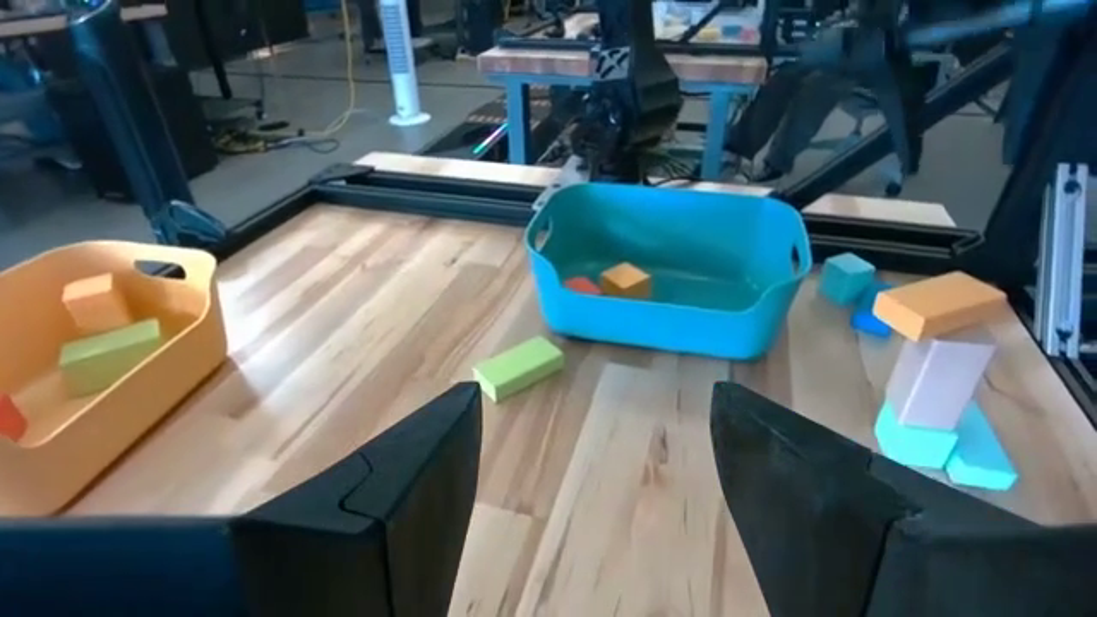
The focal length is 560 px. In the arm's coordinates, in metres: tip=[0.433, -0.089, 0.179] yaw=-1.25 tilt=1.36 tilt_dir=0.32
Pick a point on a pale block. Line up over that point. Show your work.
Pale block: pixel (941, 381)
Spot straight below the gripper: below the picture
Error right in the picture ~ 0.199 m
Error up in the picture ~ 0.149 m
Picture right, in the arm's axes = (cos(yaw), sin(yaw)) = (cos(-1.25), sin(-1.25)) = (0.315, -0.949)
Picture up, in the arm's axes = (-sin(yaw), cos(yaw)) = (0.949, 0.315)
Move = error right * picture right + error up * picture up = 0.199 * (0.315, -0.949) + 0.149 * (0.949, 0.315) = (0.204, -0.142) m
Goal = tip + move = (0.433, -0.089) + (0.204, -0.142) = (0.637, -0.231) m
Distance to move = sqrt(0.204**2 + (-0.142)**2) = 0.249 m
Already lined up (within 0.02 m)? 0.249 >= 0.02, so no
